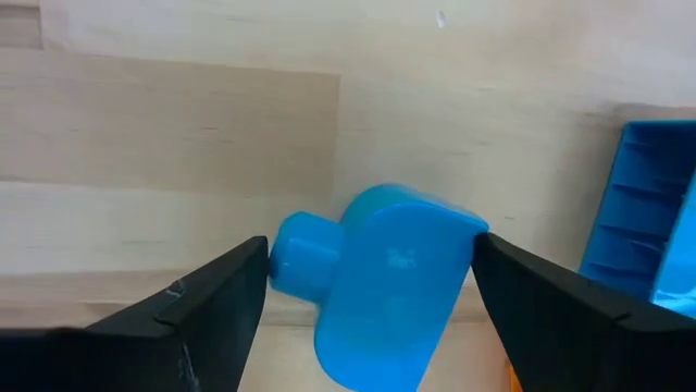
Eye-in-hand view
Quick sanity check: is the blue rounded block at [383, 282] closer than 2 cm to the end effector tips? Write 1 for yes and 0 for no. 1
